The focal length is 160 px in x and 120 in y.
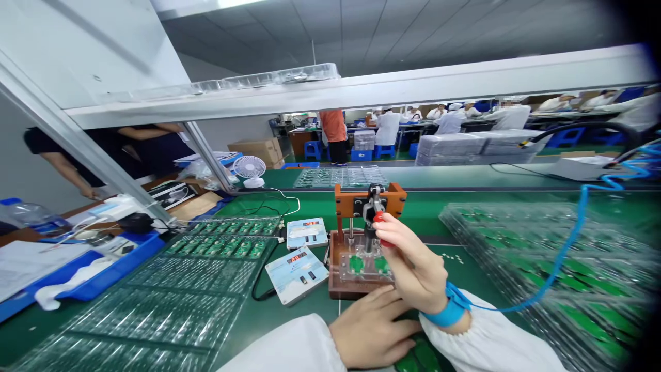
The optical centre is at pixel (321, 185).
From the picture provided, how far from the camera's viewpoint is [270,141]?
226.5 centimetres

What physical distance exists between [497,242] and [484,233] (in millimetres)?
32

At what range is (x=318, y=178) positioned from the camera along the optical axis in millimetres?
961

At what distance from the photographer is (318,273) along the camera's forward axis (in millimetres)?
370

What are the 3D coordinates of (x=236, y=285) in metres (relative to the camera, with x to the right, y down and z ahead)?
(-0.199, 0.313, 0.380)

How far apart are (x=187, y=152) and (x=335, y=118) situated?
194.9 centimetres

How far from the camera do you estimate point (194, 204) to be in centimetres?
81.7

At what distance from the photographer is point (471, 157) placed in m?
2.01

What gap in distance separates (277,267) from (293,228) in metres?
0.14

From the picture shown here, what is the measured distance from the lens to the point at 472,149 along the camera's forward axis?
192.4 cm

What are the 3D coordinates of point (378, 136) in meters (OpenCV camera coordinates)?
(1.189, -1.346, 3.343)

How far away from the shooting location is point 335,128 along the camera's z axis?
2.57 metres

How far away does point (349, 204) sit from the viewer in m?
0.30

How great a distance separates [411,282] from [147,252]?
709mm

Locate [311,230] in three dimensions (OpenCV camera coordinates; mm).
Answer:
(-29, 183, 497)

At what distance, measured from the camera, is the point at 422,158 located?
217.4 centimetres

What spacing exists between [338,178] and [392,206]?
2.145ft

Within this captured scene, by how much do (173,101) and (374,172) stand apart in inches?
36.29
